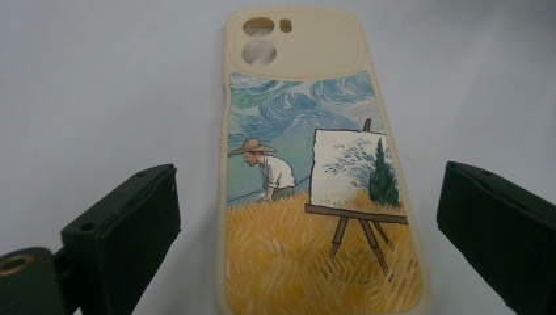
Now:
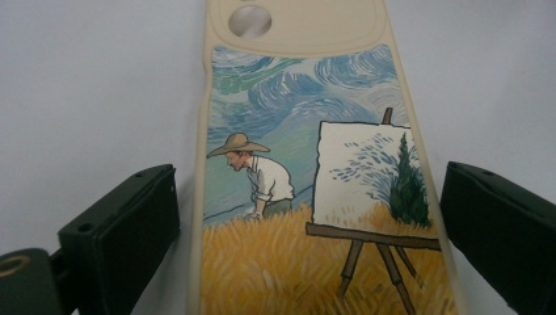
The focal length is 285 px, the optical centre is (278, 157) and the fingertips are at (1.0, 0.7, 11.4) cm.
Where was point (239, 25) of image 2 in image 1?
[250, 56]
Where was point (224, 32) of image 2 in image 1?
[239, 61]
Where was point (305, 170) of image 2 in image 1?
[304, 165]
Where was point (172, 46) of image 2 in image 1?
[196, 72]
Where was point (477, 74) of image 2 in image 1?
[441, 93]
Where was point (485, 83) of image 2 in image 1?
[447, 100]
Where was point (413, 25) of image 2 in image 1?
[390, 54]
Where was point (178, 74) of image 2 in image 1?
[201, 93]
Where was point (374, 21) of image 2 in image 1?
[356, 52]
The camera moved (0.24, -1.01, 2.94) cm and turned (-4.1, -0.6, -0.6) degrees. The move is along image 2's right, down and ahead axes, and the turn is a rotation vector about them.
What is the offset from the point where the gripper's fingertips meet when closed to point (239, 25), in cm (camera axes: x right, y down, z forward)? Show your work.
Match in image 1: (250, 56)
Lens distortion: small
Without the rotation = (250, 56) rotated by (4.1, 0.6, 0.6) degrees = (253, 32)
Shift in x = 253 - 239 = 14 px
Pixels from centre = 253 - 278 = -25 px
Depth = (focal length · move right - pixels from centre · move ahead) / shift = (285 · 0.24 - (-25) · 2.94) / 14 = (68.4 - (-73.5)) / 14 = 141.9 / 14 = 10.1 cm
Right of the camera = (x - centre x) · depth / focal length = (239 - 278) · 10.1 / 285 = -1.4 cm
Down from the camera = (y - centre y) · depth / focal length = (25 - 157) · 10.1 / 285 = -4.7 cm
From the fingertips = (right, down, depth) - fingertips = (-1.4, -4.7, 10.1) - (1.0, 0.7, 11.4) = (-2.4, -5.4, -1.3) cm
Would the fingertips close on that exact spot? no
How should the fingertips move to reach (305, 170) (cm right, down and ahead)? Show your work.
Match in image 1: (304, 165)
Lens distortion: small
Without the rotation = (304, 165) rotated by (4.1, 0.6, 0.6) degrees = (307, 145)
Shift in y = 145 - 170 = -25 px
Pixels from centre = 145 - 157 = -12 px
Depth = (focal length · move down - pixels from centre · move ahead) / shift = (285 · (-1.01) - (-12) · 2.94) / (-25) = (-287.85 - (-35.28)) / (-25) = -252.57 / (-25) = 10.1 cm
Right of the camera = (x - centre x) · depth / focal length = (305 - 278) · 10.1 / 285 = 1.0 cm
Down from the camera = (y - centre y) · depth / focal length = (170 - 157) · 10.1 / 285 = 0.5 cm
From the fingertips = (right, down, depth) - fingertips = (1.0, 0.5, 10.1) - (1.0, 0.7, 11.4) = (0.0, -0.2, -1.3) cm
Would the fingertips close on that exact spot? yes
